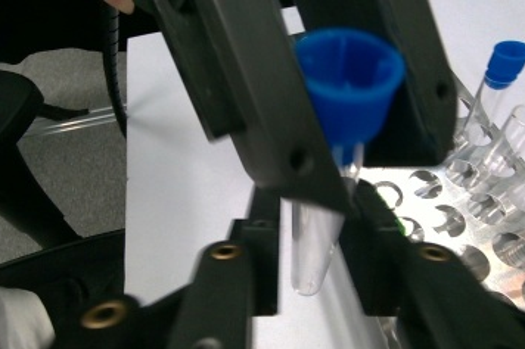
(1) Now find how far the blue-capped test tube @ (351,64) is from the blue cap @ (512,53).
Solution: Going straight from the blue cap @ (512,53) to the blue-capped test tube @ (351,64) covers 15.5 centimetres.
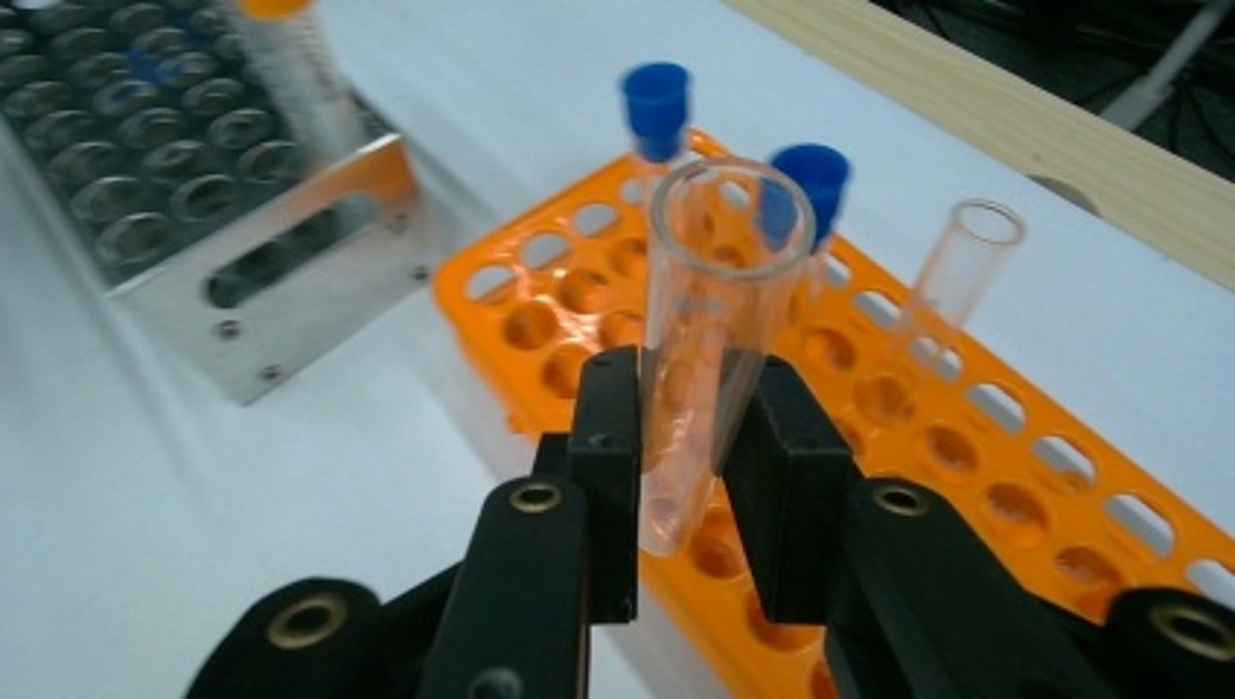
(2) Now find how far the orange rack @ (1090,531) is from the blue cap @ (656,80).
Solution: Going straight from the blue cap @ (656,80) to the orange rack @ (1090,531) covers 16.3 centimetres.
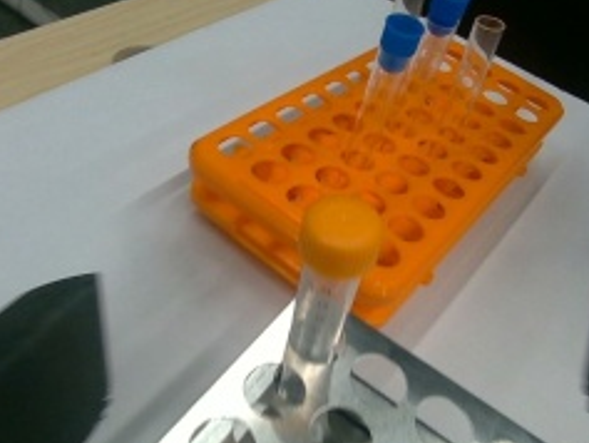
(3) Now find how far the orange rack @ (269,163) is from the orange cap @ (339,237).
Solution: Going straight from the orange cap @ (339,237) to the orange rack @ (269,163) covers 14.3 centimetres.
